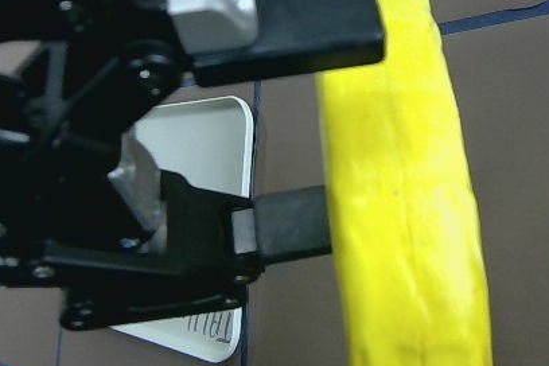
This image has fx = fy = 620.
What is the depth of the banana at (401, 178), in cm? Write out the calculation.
Real span ~ 3.7 cm
Endpoints: (327, 188), (467, 170)
Span in the image = sqrt((467 - 327)**2 + (188 - 170)**2) = 141 px
Depth = focal length * real span / span in the image = 620 * 3.7 / 141 = 16.3 cm
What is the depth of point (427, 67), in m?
0.17
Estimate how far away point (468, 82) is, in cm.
47.2
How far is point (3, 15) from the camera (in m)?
0.12
